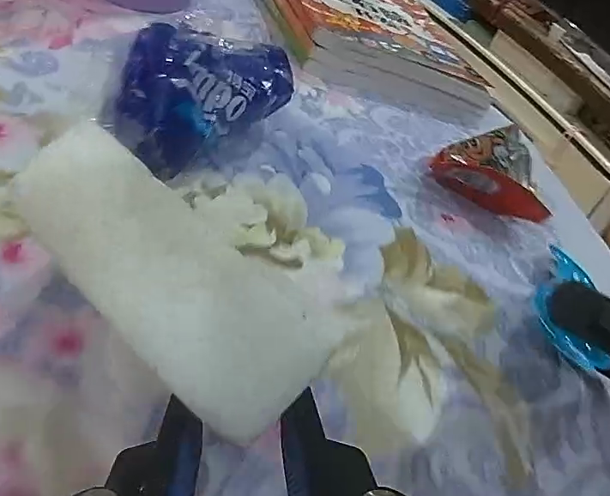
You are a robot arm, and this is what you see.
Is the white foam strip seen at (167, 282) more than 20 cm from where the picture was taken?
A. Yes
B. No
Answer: B.
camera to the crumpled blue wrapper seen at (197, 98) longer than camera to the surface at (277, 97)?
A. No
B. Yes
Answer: A.
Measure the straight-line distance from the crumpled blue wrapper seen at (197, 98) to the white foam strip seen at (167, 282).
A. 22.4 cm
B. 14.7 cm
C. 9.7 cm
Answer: C.
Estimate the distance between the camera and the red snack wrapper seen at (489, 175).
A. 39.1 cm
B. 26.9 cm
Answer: B.
